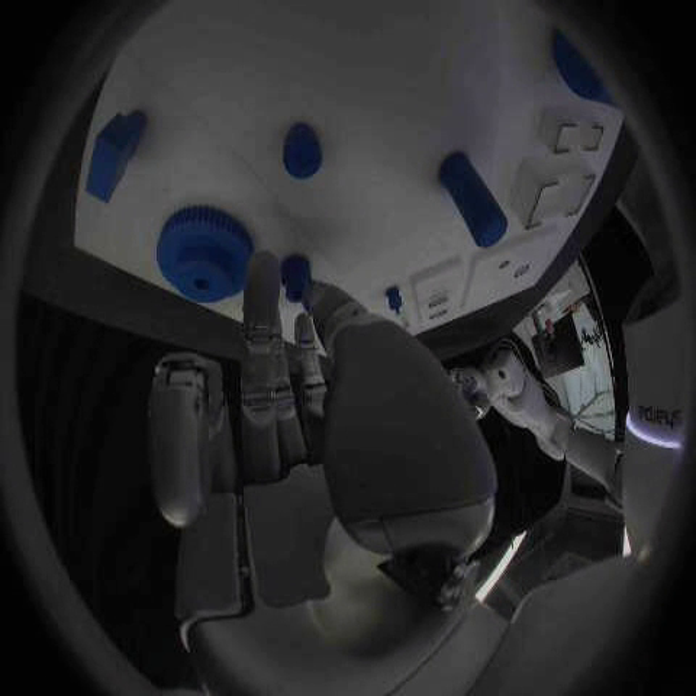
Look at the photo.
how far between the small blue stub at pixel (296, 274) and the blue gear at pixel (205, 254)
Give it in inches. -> about 2.3 in
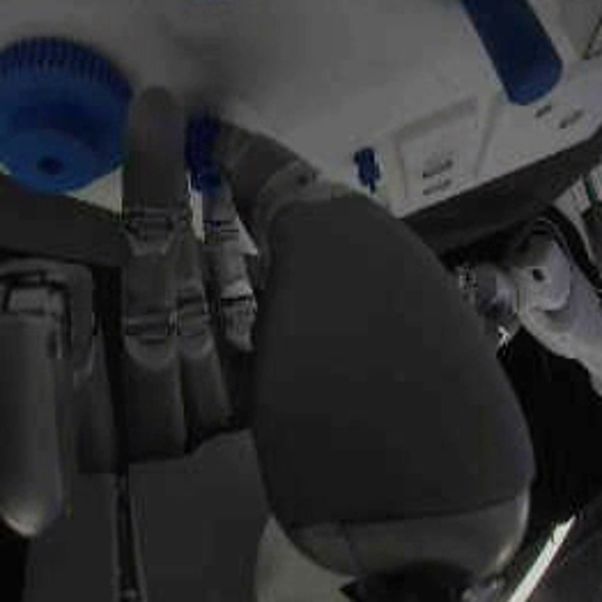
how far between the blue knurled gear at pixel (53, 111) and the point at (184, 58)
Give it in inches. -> about 1.8 in
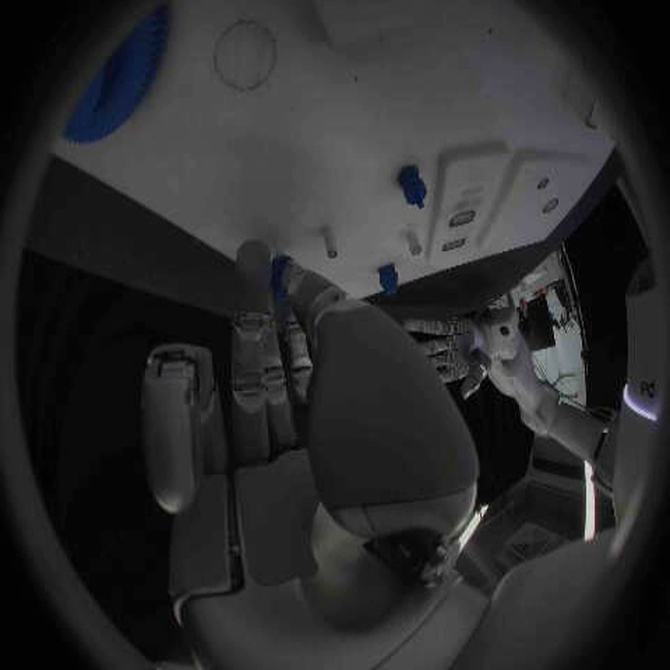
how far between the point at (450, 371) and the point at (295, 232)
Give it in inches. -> about 13.2 in
